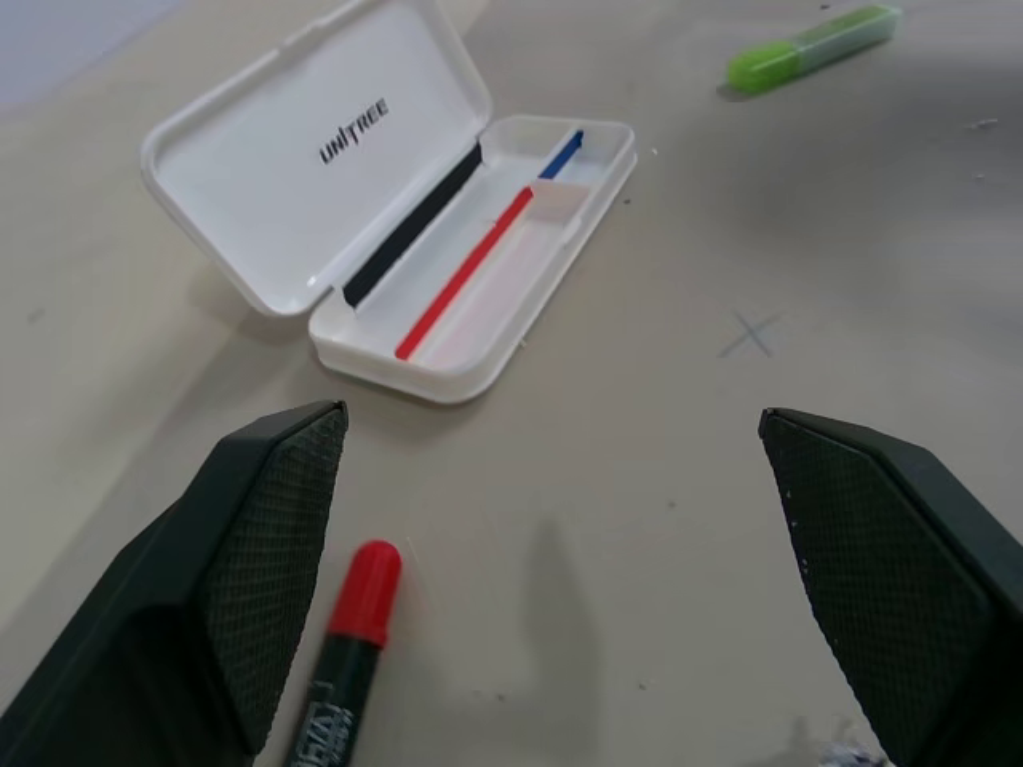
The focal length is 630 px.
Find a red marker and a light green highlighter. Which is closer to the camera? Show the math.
Red marker: at (357, 635), depth ≈ 19.0 cm
Light green highlighter: at (761, 67), depth ≈ 35.4 cm
Compare the depths: 19.0 < 35.4
Closer to the camera: red marker
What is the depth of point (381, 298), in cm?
28.6
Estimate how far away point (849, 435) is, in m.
0.082
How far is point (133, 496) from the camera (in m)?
0.262
